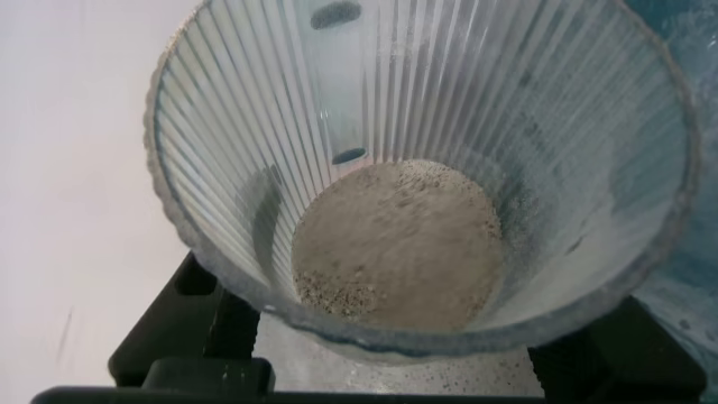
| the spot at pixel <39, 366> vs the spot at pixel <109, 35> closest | The spot at pixel <109, 35> |
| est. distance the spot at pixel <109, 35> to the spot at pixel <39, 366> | 394 millimetres |
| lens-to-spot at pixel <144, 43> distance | 251 millimetres |
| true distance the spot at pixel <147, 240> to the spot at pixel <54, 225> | 75 millimetres |
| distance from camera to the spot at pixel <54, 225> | 308 millimetres |
